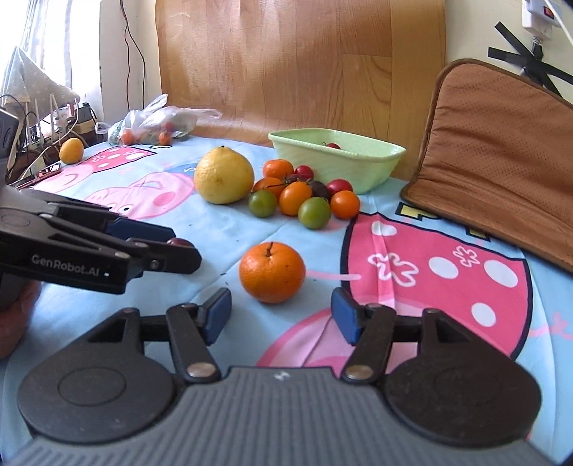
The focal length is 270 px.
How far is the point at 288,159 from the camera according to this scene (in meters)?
0.332

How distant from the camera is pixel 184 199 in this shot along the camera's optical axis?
290 mm

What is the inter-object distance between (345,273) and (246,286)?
0.078m

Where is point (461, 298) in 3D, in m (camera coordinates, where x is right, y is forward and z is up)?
(0.133, 0.160, -0.050)

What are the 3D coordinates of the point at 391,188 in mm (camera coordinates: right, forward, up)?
(149, 336, 57)

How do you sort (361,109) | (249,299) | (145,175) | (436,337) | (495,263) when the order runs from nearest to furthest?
(436,337) → (249,299) → (495,263) → (145,175) → (361,109)

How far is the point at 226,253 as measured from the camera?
0.207m

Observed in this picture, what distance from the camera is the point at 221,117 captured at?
1.881 ft

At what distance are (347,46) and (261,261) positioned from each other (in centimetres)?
40.9

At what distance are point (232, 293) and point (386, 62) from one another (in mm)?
409

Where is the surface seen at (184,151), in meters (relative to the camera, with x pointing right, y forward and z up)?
(-0.183, 0.470, 0.151)

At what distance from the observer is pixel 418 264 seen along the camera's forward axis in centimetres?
19.5

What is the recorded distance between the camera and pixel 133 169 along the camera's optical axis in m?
0.391

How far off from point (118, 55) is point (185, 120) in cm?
44.8

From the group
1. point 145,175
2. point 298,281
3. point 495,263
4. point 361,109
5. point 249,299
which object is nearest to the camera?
point 298,281

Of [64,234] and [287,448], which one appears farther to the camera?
[64,234]

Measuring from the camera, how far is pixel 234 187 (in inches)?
10.18

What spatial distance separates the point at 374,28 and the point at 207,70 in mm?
415

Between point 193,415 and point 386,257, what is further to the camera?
point 386,257

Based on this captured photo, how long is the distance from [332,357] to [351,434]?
0.098 m

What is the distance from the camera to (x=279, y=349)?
0.135 m

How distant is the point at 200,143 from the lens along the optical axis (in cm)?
52.4

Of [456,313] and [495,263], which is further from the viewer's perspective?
[495,263]
